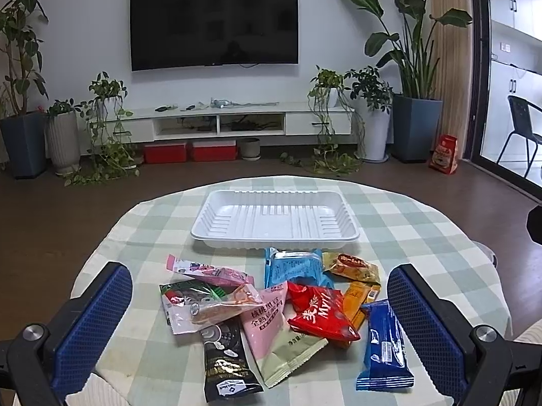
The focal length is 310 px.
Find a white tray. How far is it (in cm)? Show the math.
Position in the image: (233, 219)
Endpoints: (196, 219), (355, 220)
Span in the image = sqrt((355 - 196)^2 + (220 - 219)^2) = 159 px
True span: about 29.1 cm
Distance = focal length * true span / span in the image = 310 * 29.1 / 159 = 56.7 cm
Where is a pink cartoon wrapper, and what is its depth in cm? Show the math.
Position in the image: (222, 276)
Endpoints: (166, 263), (253, 283)
Span in the image = sqrt((253 - 166)^2 + (283 - 263)^2) = 89 px
True span: about 12.4 cm
Distance = focal length * true span / span in the image = 310 * 12.4 / 89 = 43.2 cm
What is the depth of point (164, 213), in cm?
64.2
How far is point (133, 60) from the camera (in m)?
2.262
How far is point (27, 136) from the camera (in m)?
2.030
